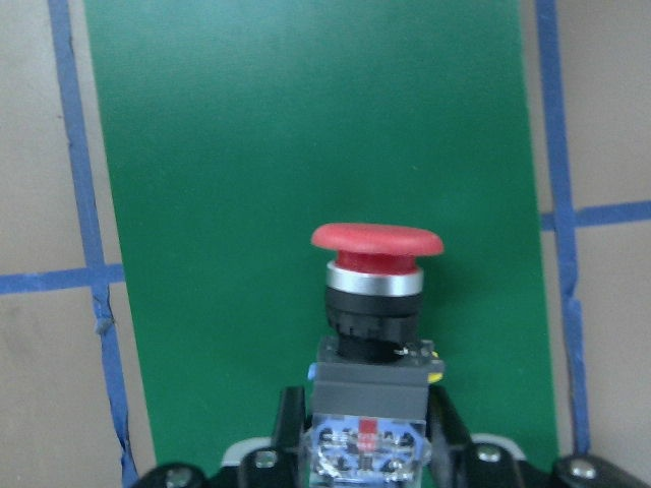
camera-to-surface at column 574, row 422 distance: 0.244 m
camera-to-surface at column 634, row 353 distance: 0.240 m
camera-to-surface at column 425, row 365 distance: 0.137 m
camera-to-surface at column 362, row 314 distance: 0.136 m
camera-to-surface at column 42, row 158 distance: 0.245 m
